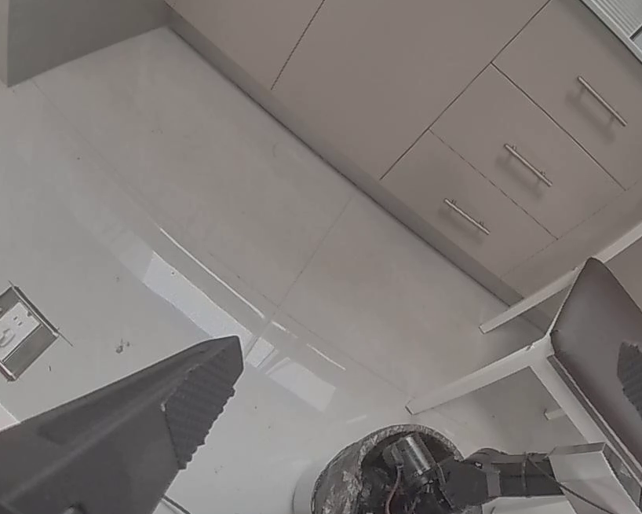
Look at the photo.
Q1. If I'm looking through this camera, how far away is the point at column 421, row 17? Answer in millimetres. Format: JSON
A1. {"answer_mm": 722}

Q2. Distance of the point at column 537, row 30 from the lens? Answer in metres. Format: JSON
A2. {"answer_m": 0.629}

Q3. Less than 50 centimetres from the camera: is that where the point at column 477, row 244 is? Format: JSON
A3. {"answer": false}

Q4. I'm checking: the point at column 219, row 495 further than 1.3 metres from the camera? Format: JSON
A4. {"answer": false}

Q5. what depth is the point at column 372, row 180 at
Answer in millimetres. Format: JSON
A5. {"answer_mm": 1127}

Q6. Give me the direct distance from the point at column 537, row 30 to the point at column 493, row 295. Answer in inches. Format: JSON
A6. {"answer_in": 33.5}

